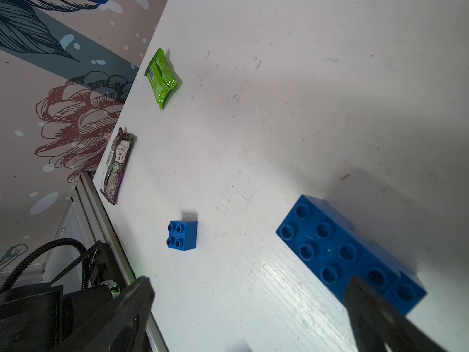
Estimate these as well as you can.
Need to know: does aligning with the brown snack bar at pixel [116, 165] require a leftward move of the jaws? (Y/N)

Y

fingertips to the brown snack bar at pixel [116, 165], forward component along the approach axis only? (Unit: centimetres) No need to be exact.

27cm

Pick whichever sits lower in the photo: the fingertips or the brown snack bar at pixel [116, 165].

the fingertips

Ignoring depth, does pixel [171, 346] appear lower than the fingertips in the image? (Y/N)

Y

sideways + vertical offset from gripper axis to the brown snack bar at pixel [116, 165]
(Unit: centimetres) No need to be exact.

left by 25cm; down by 6cm

